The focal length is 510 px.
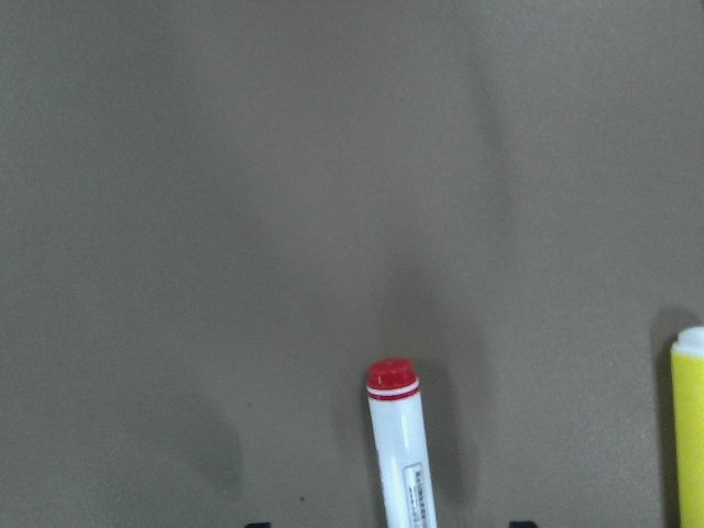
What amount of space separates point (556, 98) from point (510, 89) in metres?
0.01

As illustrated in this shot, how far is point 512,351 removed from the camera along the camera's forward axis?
0.15m

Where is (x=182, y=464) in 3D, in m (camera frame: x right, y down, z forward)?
(-0.055, 0.064, 0.164)

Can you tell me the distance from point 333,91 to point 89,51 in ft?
0.24

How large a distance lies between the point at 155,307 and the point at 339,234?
0.06 m

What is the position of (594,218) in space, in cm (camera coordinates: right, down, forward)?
(6.9, -1.4, 14.4)

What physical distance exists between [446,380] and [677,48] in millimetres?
112

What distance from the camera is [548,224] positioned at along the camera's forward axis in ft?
0.48

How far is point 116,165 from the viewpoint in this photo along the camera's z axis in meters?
0.15

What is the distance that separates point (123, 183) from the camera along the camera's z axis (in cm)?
15.4

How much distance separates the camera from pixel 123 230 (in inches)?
6.13

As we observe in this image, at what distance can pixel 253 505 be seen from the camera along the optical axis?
164mm

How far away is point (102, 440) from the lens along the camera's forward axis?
166 millimetres

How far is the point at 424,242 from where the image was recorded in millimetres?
149

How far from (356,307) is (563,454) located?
0.252 feet

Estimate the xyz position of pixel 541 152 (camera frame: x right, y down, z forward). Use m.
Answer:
(0.053, -0.032, 0.143)

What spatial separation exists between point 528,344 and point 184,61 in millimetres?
130

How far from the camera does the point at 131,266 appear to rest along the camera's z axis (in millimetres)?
157
